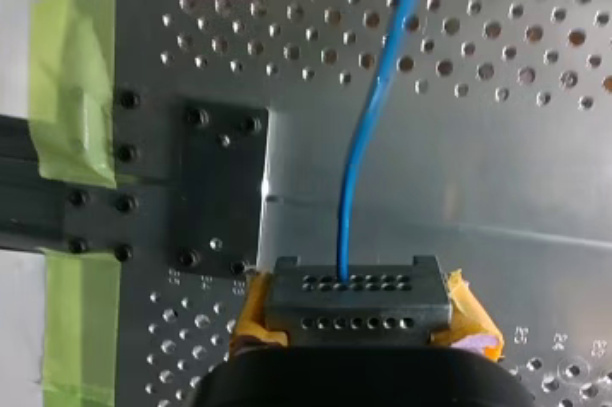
How broad is the dark screwed end plate? Report lengths in centimeters. Roughly is fine.
5

Actual length of the dark screwed end plate, please. Report lengths in centimeters. Roughly is fine.
10

depth of the dark screwed end plate
Report lengths in centimeters. Roughly is fine.
29

